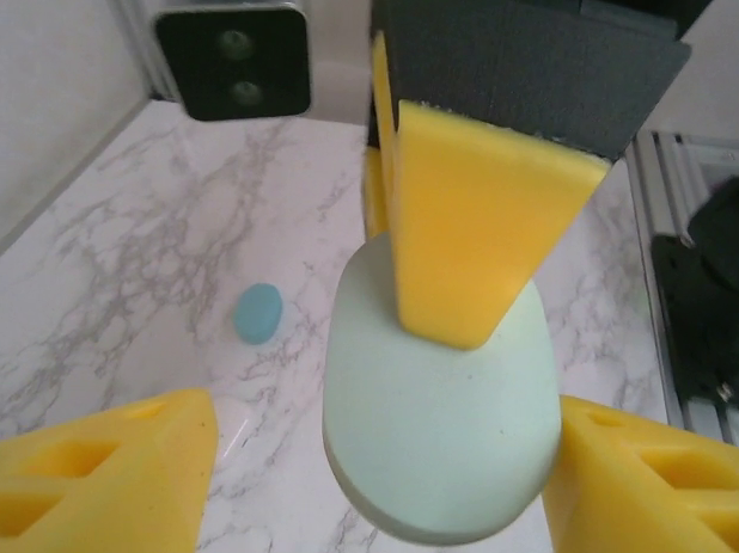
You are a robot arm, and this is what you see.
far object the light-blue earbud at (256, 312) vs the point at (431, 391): The light-blue earbud at (256, 312)
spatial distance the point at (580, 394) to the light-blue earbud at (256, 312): 0.302 m
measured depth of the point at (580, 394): 0.408 m
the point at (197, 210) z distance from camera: 0.566 m
